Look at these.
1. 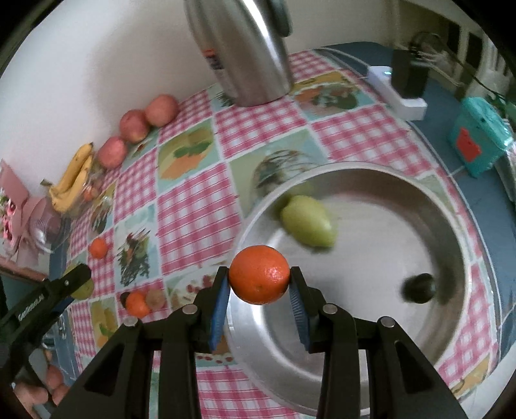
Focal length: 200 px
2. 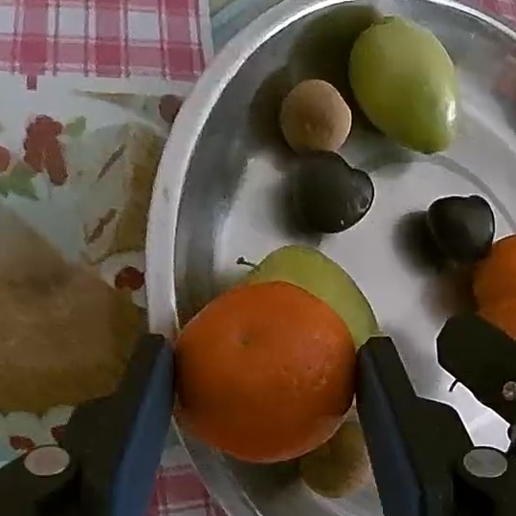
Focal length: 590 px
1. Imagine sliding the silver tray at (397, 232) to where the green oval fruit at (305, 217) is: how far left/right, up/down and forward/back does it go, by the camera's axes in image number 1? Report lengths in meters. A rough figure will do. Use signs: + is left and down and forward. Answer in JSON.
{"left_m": 0.09, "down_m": -0.01, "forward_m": 0.00}
